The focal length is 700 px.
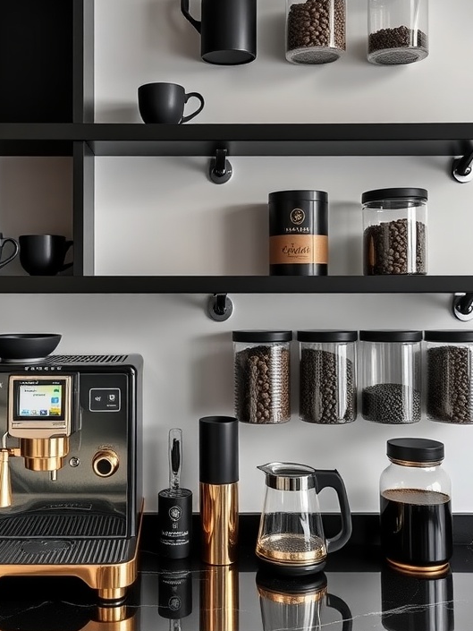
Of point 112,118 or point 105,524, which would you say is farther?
point 112,118

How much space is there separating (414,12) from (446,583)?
1228 mm

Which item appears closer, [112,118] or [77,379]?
[77,379]

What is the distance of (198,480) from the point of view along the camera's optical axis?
5.57 feet

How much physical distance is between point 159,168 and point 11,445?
0.73m

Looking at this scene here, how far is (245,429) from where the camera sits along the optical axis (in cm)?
171

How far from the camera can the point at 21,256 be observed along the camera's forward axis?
1.49m

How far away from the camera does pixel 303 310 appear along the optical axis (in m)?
1.70

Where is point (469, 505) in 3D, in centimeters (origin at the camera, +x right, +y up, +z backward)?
(56, -46, -172)

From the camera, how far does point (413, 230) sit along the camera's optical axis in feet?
5.06

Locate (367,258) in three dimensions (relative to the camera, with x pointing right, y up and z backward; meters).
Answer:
(0.29, 0.13, -1.58)

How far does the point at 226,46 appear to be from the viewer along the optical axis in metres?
1.58

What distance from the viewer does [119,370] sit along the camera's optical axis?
1.42 metres

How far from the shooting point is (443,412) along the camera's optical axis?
1.59m

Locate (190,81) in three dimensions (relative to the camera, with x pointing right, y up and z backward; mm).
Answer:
(-110, 560, -1688)

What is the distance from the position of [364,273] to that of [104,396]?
647 millimetres

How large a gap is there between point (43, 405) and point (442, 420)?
87 centimetres

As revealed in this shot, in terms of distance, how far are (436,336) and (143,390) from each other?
69 centimetres

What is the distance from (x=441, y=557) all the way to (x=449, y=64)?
1.13 m

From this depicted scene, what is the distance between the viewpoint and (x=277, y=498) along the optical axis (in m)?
1.45

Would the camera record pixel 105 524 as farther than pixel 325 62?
No
